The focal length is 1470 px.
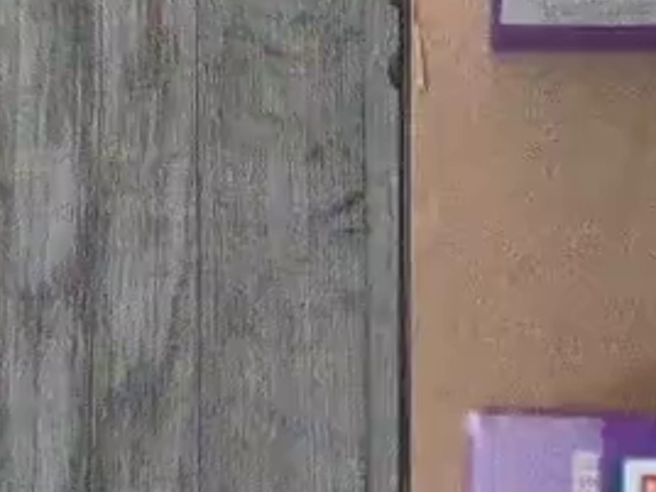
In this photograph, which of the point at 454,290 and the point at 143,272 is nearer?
the point at 454,290

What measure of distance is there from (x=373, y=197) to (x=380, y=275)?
0.022 meters

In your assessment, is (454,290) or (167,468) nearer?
(454,290)

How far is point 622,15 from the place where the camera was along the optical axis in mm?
317

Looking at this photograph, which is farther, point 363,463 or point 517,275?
point 363,463

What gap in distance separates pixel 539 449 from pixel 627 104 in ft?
0.713

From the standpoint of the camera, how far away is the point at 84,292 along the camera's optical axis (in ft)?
1.380

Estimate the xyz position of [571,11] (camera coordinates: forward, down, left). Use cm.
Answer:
(31.4, -4.9, -5.1)

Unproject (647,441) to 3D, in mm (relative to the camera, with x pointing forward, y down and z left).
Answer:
(135, 18, -30)

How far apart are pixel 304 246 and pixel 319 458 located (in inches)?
2.36

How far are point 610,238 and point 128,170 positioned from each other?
150 millimetres

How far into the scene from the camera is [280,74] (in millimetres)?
424

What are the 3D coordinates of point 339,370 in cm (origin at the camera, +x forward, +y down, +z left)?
(41.1, 3.5, -0.3)

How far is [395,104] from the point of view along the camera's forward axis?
0.420 metres

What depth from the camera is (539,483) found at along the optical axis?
13.6 centimetres

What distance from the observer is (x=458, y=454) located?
0.336 metres

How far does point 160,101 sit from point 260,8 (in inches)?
1.51

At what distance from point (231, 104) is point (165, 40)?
2.6cm

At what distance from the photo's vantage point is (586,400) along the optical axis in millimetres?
334

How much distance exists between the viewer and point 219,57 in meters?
0.427

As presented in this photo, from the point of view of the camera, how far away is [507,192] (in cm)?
34.3
